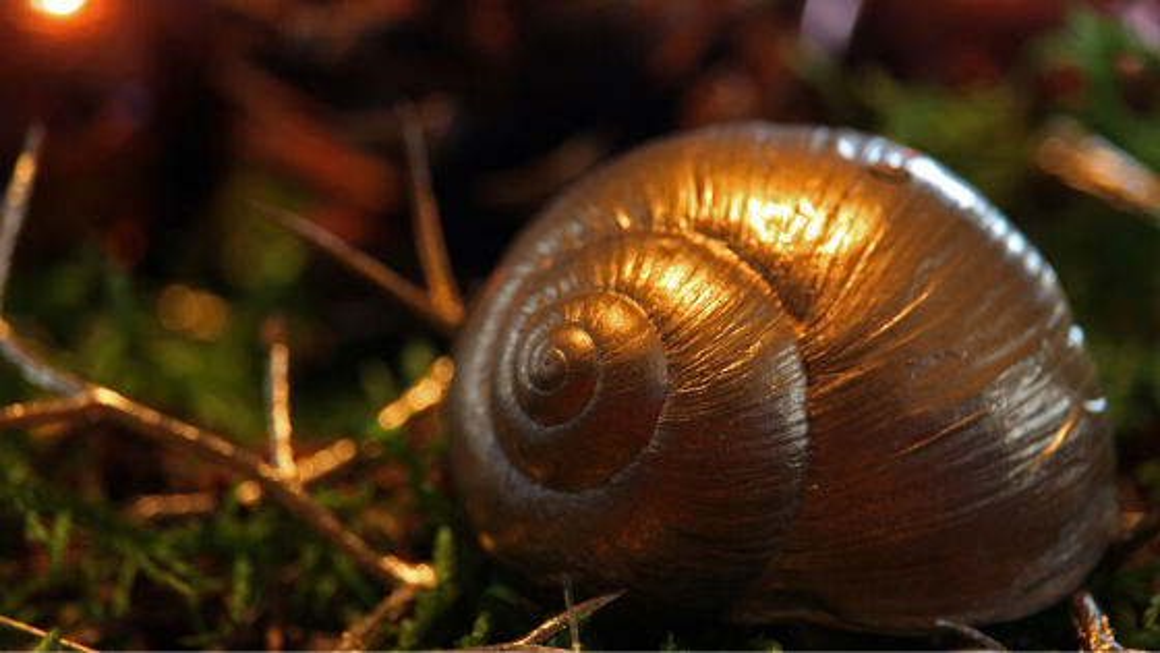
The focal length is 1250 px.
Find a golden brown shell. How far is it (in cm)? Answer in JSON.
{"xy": [784, 392], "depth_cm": 6.4}
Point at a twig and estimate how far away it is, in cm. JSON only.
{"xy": [427, 222], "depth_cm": 8.5}
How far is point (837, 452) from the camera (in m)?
0.064
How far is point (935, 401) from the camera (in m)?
0.064
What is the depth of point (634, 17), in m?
0.096
